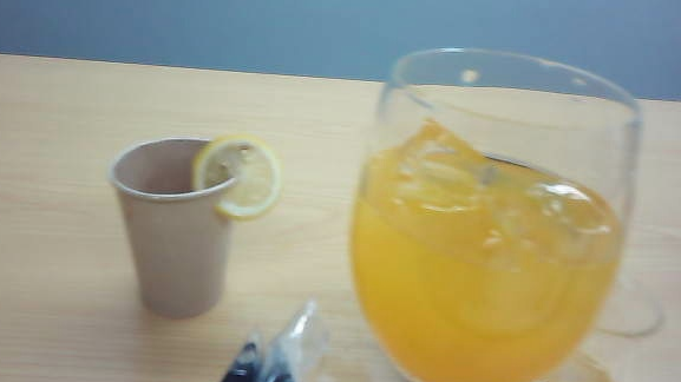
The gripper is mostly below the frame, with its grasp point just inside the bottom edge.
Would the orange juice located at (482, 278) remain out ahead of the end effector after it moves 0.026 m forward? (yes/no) yes
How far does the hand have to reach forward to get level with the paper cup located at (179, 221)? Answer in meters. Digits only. 0.170
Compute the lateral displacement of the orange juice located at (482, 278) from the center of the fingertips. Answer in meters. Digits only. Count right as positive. +0.052
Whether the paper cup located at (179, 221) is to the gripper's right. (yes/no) no
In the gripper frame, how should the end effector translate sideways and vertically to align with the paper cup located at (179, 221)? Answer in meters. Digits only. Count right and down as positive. -0.065, +0.094
